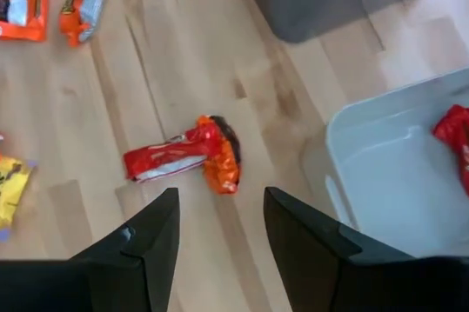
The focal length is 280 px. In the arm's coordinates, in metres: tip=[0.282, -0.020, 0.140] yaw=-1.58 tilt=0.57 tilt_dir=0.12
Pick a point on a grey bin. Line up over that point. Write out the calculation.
Grey bin: at (399, 174)
Spot straight below the gripper: (227, 208)
Gap right in the picture ≈ 0.153 m
Gap up in the picture ≈ 0.029 m
Picture right, in the arm's axes = (cos(yaw), sin(yaw)) = (cos(-1.58), sin(-1.58)) = (-0.009, -1.000)
Picture up, in the arm's axes = (-sin(yaw), cos(yaw)) = (1.000, -0.009)
Move = gap right * picture right + gap up * picture up = 0.153 * (-0.009, -1.000) + 0.029 * (1.000, -0.009) = (0.028, -0.153) m
Goal = tip + move = (0.282, -0.020) + (0.028, -0.153) = (0.310, -0.173) m
Distance to move = sqrt(0.028^2 + (-0.153)^2) = 0.156 m
Lined up before the move (within 0.02 m)? 0.156 >= 0.02, so no
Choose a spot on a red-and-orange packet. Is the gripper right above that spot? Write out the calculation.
Red-and-orange packet: at (187, 157)
Spot straight below the gripper: (227, 208)
Gap right in the picture ≈ -0.033 m
Gap up in the picture ≈ 0.042 m
Picture right, in the arm's axes = (cos(yaw), sin(yaw)) = (cos(-1.58), sin(-1.58)) = (-0.009, -1.000)
Picture up, in the arm's axes = (-sin(yaw), cos(yaw)) = (1.000, -0.009)
Move = gap right * picture right + gap up * picture up = -0.033 * (-0.009, -1.000) + 0.042 * (1.000, -0.009) = (0.042, 0.033) m
Goal = tip + move = (0.282, -0.020) + (0.042, 0.033) = (0.324, 0.013) m
Distance to move = sqrt(0.042^2 + 0.033^2) = 0.053 m
Lined up (within 0.02 m)? 0.053 >= 0.02, so no
